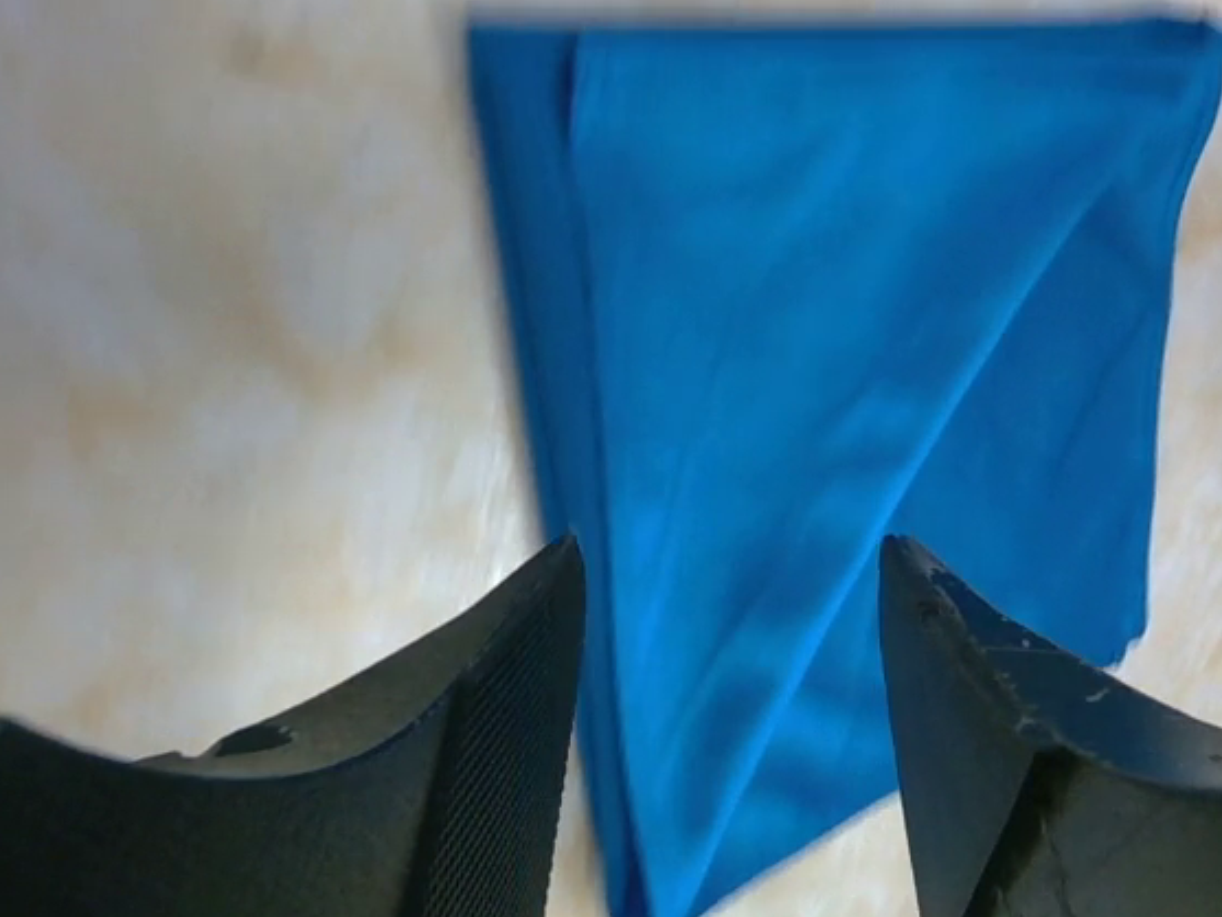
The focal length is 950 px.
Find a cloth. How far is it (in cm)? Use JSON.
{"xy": [836, 220], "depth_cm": 25.0}
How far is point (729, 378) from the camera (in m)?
0.243
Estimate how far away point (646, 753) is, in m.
0.244
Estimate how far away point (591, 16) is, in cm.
20.6
